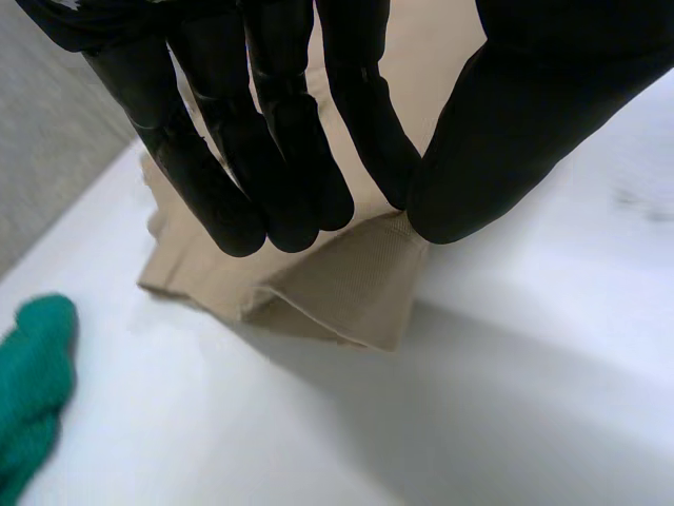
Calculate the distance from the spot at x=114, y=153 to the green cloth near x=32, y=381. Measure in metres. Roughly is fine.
0.44
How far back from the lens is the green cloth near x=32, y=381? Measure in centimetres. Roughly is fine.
29
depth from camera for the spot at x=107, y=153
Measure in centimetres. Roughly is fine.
63
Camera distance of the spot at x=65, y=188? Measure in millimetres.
598
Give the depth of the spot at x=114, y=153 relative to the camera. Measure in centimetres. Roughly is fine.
63
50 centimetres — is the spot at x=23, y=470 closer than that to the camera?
Yes.
